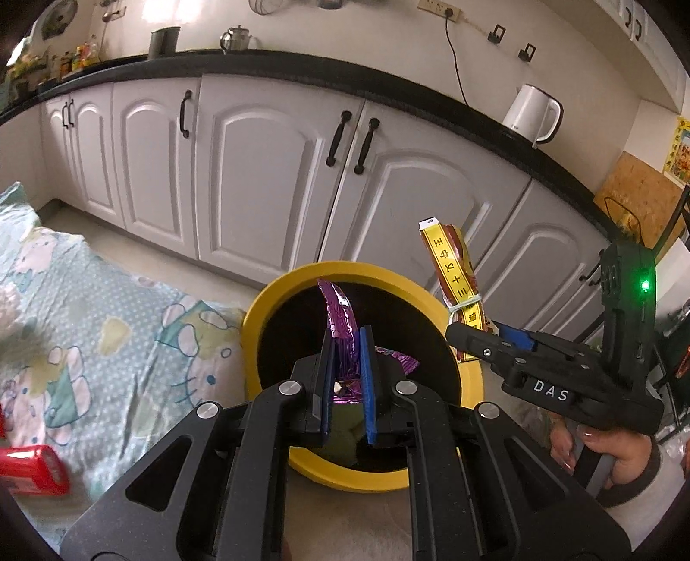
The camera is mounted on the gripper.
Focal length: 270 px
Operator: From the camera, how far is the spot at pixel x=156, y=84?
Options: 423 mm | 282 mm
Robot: 423 mm
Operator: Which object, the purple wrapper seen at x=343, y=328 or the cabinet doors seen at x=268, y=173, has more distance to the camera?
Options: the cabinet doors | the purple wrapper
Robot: the cabinet doors
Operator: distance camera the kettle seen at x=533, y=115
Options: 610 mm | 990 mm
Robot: 610 mm
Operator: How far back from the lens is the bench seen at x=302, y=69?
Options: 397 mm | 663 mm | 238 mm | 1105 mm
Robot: 397 mm
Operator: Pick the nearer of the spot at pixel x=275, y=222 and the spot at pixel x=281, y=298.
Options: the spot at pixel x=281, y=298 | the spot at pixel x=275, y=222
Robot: the spot at pixel x=281, y=298
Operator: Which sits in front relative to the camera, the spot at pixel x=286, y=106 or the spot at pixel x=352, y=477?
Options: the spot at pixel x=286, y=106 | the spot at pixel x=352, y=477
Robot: the spot at pixel x=352, y=477
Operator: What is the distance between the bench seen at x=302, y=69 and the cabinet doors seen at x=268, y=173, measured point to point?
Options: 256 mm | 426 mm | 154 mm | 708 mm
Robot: 256 mm
